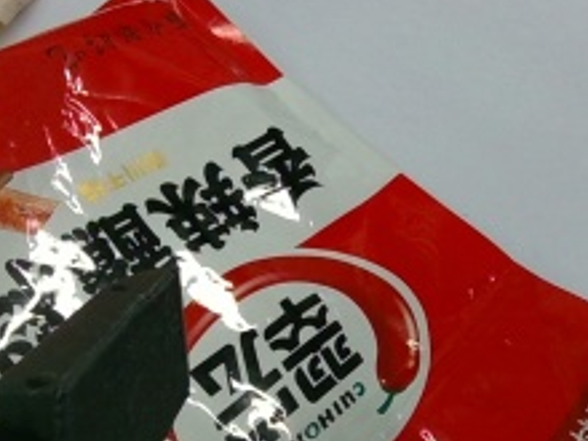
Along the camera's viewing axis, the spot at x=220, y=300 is 15.8 cm out.
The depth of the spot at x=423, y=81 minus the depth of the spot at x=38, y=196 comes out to 7.9 cm.
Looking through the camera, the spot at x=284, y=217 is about 18.0 cm away.
